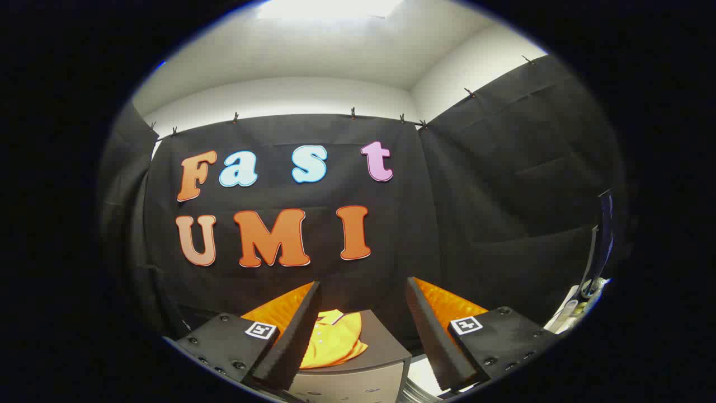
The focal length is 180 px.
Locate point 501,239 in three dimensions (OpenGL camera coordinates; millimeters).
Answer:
(714, -210, -706)

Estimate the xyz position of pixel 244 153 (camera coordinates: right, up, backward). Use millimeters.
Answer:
(-695, 340, -843)

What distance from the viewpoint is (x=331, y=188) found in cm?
95.6

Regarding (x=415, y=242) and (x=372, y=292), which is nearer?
(x=372, y=292)

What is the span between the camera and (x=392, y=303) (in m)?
0.909

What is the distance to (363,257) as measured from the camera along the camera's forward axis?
931 mm

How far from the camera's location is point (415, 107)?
74.00 inches

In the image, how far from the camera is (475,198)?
34.38 inches

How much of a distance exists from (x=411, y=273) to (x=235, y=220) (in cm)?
105.8

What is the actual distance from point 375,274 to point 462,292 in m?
0.571

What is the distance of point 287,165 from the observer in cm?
91.0

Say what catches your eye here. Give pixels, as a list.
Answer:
- white ceiling (313,56)

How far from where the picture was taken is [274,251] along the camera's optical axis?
2.620 ft

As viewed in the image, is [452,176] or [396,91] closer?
[452,176]

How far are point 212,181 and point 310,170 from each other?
2.010ft

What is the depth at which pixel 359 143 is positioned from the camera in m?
1.074

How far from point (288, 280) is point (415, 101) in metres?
2.453

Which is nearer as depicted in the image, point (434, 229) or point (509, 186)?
point (509, 186)
